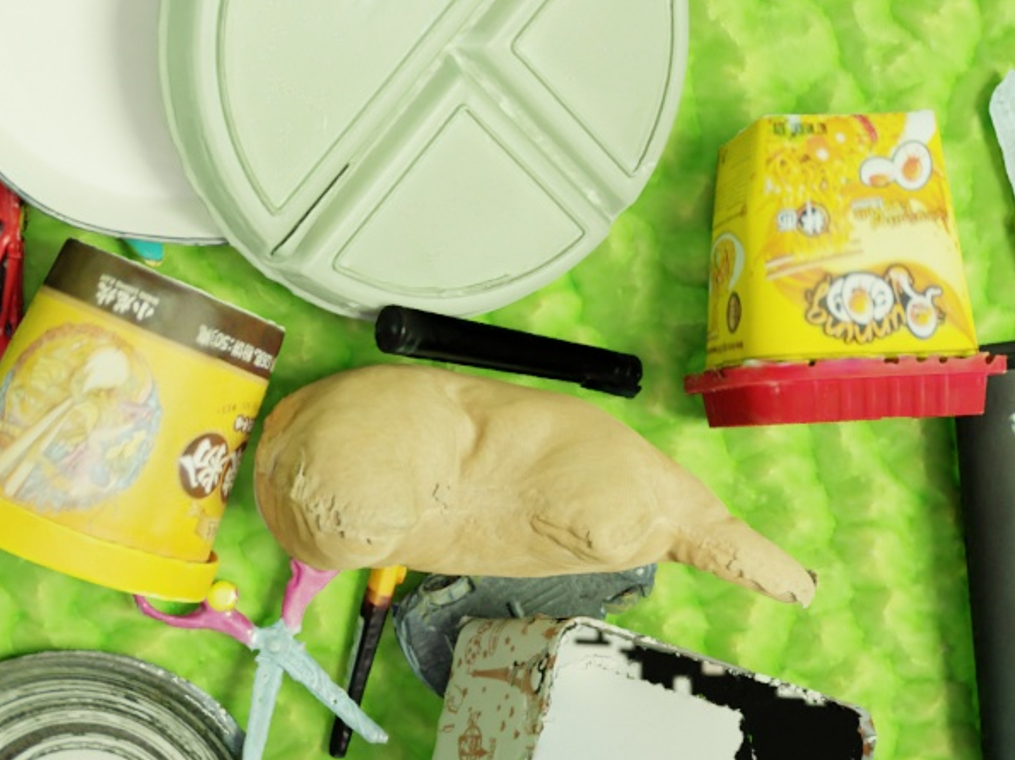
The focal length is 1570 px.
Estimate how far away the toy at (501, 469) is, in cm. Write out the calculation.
Edge pixels: (266, 525), (807, 568)
Real span across the view ≈ 21.6 cm
Span in the image = √((807 − 266)² + (568 − 525)²) = 543 px
Depth = focal length × real span / span in the image = 1570 × 21.6 / 543 = 62.5 cm
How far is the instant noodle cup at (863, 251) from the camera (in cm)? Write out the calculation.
Edge pixels: (705, 362), (1004, 362)
Real span across the view ≈ 12.5 cm
Span in the image = 1004 − 705 = 299 px
Depth = focal length × real span / span in the image = 1570 × 12.5 / 299 = 65.6 cm
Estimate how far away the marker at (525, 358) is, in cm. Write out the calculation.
Edge pixels: (373, 326), (642, 380)
Real span across the view ≈ 11.3 cm
Span in the image = √((642 − 373)² + (380 − 326)²) = 274 px
Depth = focal length × real span / span in the image = 1570 × 11.3 / 274 = 64.7 cm
